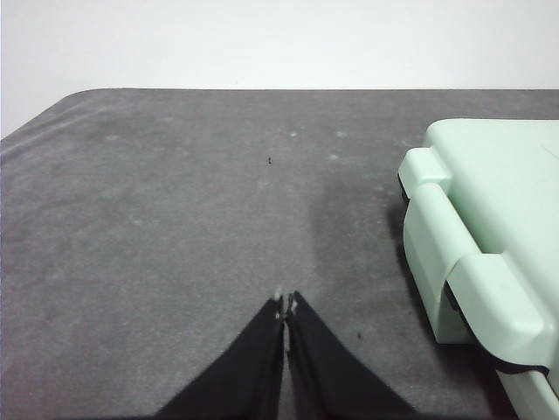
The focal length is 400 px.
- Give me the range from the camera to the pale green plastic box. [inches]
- approximately 8.7 in
